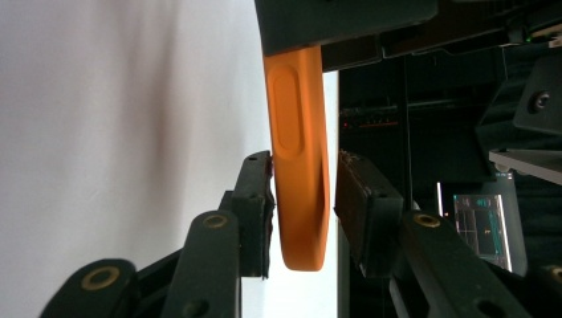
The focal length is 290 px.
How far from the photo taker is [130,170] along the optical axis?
0.419 feet

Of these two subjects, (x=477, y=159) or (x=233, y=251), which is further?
(x=477, y=159)

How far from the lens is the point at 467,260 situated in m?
0.058

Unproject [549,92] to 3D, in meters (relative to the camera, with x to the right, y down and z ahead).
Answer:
(0.099, -0.025, 0.105)

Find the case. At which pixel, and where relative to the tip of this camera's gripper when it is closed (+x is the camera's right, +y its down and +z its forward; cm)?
[301, 186], offset (-0.3, -0.1, -3.1)

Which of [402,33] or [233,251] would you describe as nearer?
[233,251]

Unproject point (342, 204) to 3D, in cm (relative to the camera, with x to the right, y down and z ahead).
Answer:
(2.0, 1.5, 9.4)

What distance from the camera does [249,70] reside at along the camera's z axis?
22.8 centimetres

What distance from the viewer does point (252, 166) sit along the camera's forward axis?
0.302 ft

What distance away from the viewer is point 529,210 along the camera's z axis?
1878 millimetres

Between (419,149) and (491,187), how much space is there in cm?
43.5

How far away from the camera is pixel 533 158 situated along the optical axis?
12.0cm

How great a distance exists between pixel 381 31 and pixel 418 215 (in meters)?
0.046

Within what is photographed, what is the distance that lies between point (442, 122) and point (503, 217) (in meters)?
0.682

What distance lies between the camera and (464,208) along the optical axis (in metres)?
1.556

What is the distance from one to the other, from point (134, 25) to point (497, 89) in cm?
182.7

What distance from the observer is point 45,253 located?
0.318 ft

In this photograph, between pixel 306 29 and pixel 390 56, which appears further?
pixel 390 56
